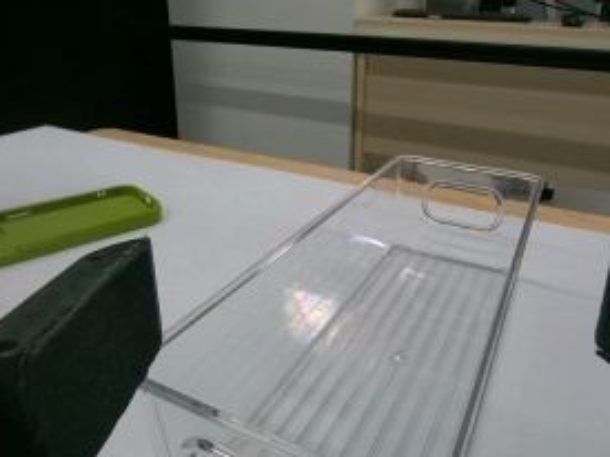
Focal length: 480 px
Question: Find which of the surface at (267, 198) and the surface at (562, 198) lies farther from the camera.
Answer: surface at (562, 198)

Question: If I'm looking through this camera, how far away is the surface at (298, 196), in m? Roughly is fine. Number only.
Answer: 0.5

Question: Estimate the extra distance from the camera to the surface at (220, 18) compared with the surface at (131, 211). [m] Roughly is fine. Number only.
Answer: 1.2

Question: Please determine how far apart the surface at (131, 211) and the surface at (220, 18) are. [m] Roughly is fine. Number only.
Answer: 1.4

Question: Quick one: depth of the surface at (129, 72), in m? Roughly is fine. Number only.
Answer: 1.6

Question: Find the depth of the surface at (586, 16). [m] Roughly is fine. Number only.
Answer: 1.4

